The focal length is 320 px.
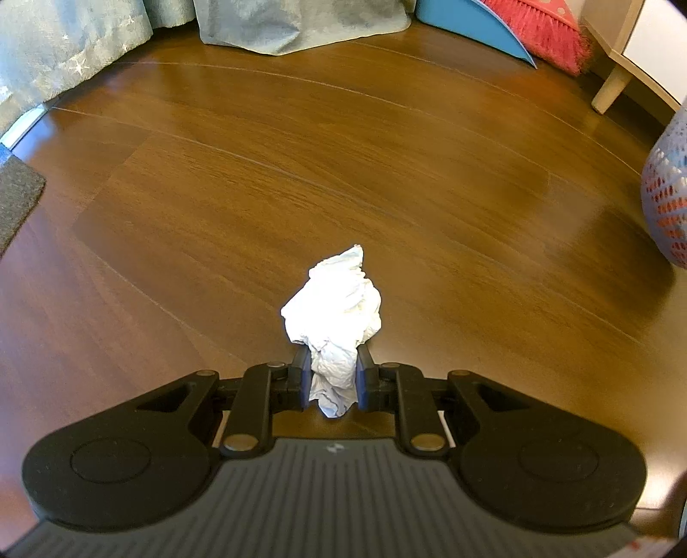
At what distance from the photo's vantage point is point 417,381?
0.092 metres

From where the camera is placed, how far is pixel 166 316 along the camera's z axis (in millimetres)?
193

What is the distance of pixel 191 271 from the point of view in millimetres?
207

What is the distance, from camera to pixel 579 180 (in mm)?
259

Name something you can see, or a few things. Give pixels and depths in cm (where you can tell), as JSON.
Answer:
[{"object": "dark mat", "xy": [16, 201]}, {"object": "basket", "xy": [667, 201]}, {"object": "pale furniture leg", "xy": [609, 86]}, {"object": "crumpled white tissue", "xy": [334, 307], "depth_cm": 14.0}, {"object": "blue dustpan", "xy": [476, 25], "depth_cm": 36.8}]

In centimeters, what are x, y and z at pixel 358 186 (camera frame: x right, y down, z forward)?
(1.4, -7.7, 23.9)

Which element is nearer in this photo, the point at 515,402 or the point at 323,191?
the point at 515,402

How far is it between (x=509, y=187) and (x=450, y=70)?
21.4 cm

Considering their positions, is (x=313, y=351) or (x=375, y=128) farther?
(x=375, y=128)

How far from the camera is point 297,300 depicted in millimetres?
147

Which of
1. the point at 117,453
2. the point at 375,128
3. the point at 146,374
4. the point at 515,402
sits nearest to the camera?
the point at 117,453

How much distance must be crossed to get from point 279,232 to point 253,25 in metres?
0.334

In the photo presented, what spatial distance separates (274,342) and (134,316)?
0.343ft

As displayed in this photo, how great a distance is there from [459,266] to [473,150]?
0.431 feet

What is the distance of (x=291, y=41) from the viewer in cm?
33.5

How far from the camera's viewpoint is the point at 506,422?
66 mm

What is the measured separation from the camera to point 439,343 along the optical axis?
18.9 cm

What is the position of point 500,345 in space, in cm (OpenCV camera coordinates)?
(10.3, 3.8, 18.8)
